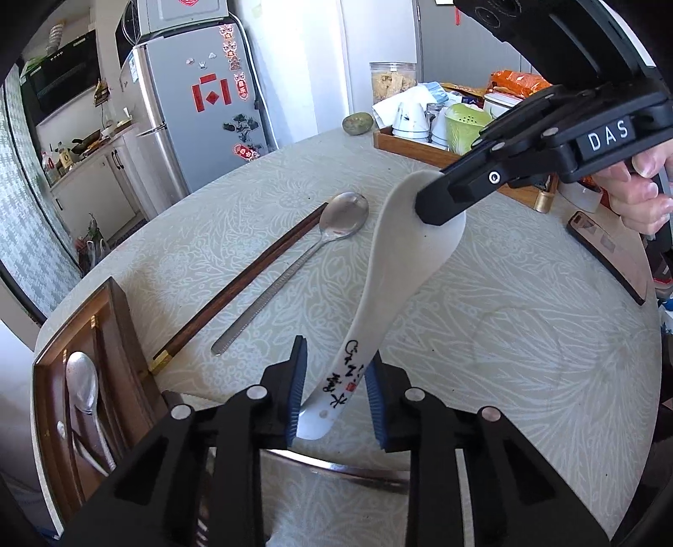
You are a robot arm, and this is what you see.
With the metal spoon at (343,216) as zero, what's the depth of the light wooden tray at (425,154)?
It's 9.8 centimeters farther away.

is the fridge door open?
No, it's closed.

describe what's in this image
A black gripper and a second hand-held one marked DAS are at a white spoon with dark characters on its handle, above a patterned table with other utensils, a wooden tray and a fridge in the background.

